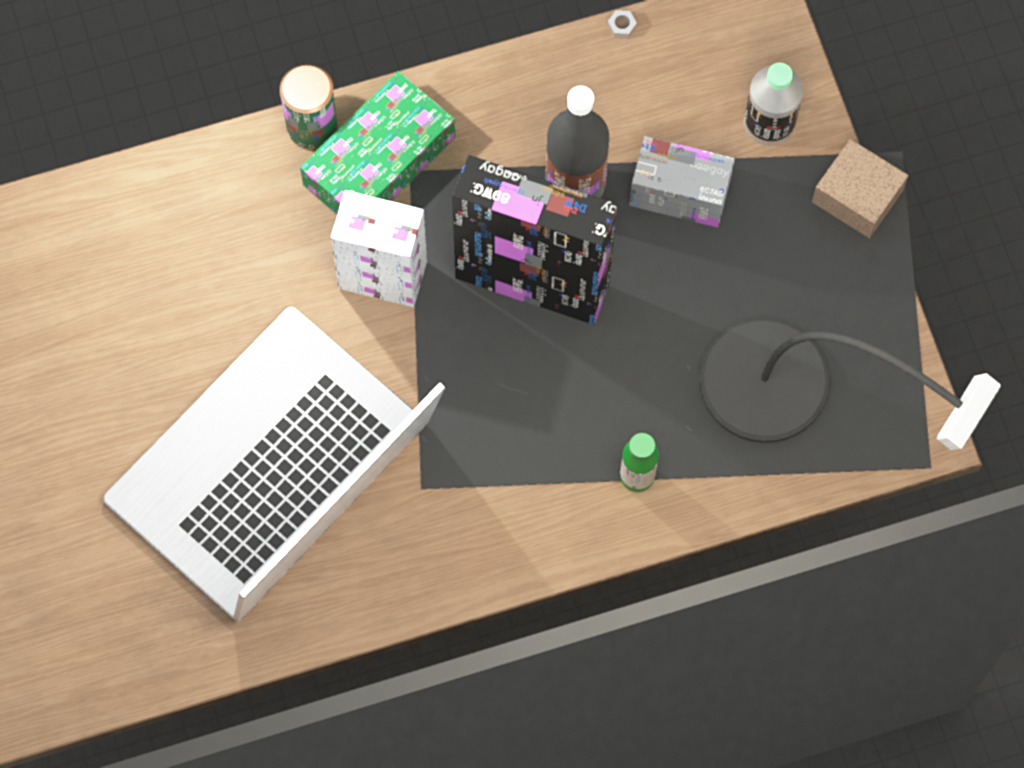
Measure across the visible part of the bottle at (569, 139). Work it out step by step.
Physical size ~ 7.4 cm
Endpoints: (547, 138), (608, 143)
Apparent size = sqrt((608 - 547)**2 + (143 - 138)**2) = 61 px
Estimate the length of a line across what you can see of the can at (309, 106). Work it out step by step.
Physical size ~ 6.3 cm
Endpoints: (283, 110), (334, 103)
Apparent size = sqrt((334 - 283)**2 + (110 - 103)**2) = 51 px
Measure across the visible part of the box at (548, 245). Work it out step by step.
Physical size ~ 20.3 cm
Endpoints: (453, 213), (610, 266)
Apparent size = sqrt((610 - 453)**2 + (266 - 213)**2) = 166 px
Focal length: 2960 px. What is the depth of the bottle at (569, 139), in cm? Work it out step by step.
Depth = focal length * physical size / apparent size = 2960 * 7.4 / 61 = 359.1 cm
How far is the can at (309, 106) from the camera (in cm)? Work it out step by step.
Depth = focal length * physical size / apparent size = 2960 * 6.3 / 51 = 365.6 cm
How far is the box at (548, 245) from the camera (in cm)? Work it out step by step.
Depth = focal length * physical size / apparent size = 2960 * 20.3 / 166 = 362.0 cm
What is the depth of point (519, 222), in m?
3.476
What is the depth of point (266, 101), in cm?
450.3
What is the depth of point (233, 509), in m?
3.629
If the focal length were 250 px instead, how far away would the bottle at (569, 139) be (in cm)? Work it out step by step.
Depth = focal length * physical size / apparent size = 250 * 7.4 / 61 = 30.3 cm
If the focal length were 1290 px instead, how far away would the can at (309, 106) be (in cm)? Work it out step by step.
Depth = focal length * physical size / apparent size = 1290 * 6.3 / 51 = 159.4 cm
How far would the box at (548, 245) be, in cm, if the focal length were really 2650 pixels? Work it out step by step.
Depth = focal length * physical size / apparent size = 2650 * 20.3 / 166 = 324.1 cm
